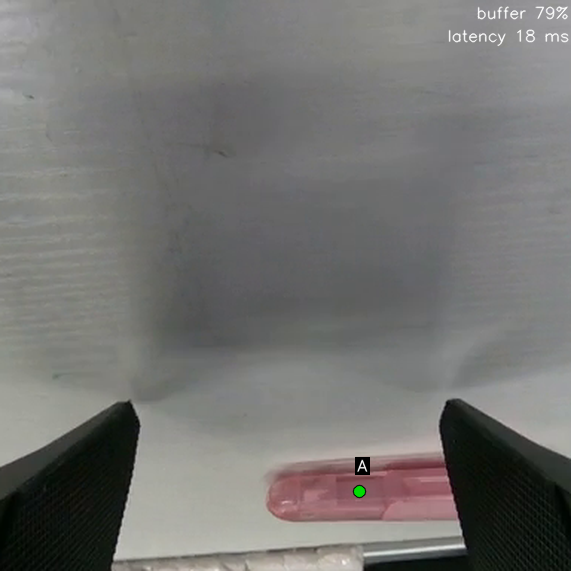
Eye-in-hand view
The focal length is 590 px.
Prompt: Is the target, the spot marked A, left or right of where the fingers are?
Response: Right

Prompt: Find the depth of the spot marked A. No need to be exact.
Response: Approximately 7 inches

